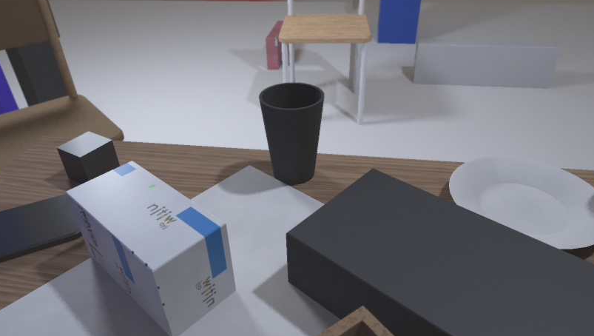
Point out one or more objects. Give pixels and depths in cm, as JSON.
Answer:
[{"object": "cube", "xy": [88, 157], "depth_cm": 45.9}, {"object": "cup", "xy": [292, 129], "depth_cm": 42.4}, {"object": "plate", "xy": [532, 200], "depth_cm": 43.6}, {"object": "box", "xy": [155, 244], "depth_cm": 29.2}]

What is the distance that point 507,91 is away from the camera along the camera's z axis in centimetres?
252.7

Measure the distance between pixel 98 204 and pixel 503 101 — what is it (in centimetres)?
250.7

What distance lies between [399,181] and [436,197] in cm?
3.5

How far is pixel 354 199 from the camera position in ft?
1.167

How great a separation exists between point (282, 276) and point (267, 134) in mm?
156

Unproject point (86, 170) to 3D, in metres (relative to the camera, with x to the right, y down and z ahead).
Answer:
(-0.230, 0.003, 0.462)

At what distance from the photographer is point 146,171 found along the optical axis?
0.366 m

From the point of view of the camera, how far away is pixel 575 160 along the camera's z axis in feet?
6.267

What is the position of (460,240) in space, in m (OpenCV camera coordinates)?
(0.119, 0.053, 0.313)

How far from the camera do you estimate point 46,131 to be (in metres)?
1.275

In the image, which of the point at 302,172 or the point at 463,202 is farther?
the point at 302,172

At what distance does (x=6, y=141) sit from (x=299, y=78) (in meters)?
1.827

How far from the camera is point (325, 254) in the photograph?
0.999 ft

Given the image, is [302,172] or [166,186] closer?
[166,186]

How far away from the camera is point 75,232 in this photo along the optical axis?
403 mm

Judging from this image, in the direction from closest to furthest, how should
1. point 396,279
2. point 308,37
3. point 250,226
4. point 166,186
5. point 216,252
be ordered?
point 396,279 < point 216,252 < point 166,186 < point 250,226 < point 308,37

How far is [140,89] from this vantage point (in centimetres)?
268.0
